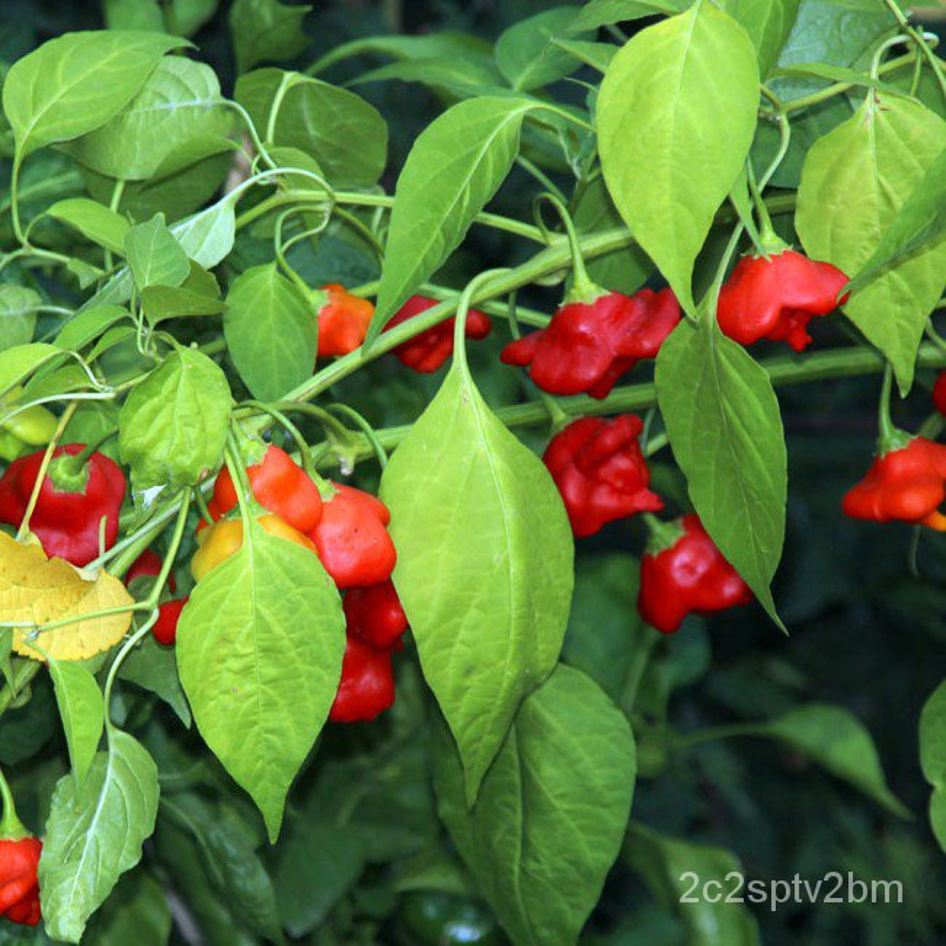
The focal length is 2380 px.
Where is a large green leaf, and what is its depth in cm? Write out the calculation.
Location: (478, 565)
Endpoints: (456, 364), (473, 796)
Size in pixels = sqrt((473 - 456)^2 + (796 - 364)^2) = 432 px
True size: about 10.5 cm
Distance = focal length * true size / size in pixels = 2380 * 10.5 / 432 = 57.8 cm
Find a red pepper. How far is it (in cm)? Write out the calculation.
Location: (595, 341)
Endpoints: (505, 363), (678, 309)
Size in pixels = sqrt((678 - 505)^2 + (363 - 309)^2) = 181 px
True size: about 4.8 cm
Distance = focal length * true size / size in pixels = 2380 * 4.8 / 181 = 63.1 cm
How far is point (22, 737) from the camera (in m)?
0.669
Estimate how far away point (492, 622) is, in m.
0.570
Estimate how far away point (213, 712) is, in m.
0.543
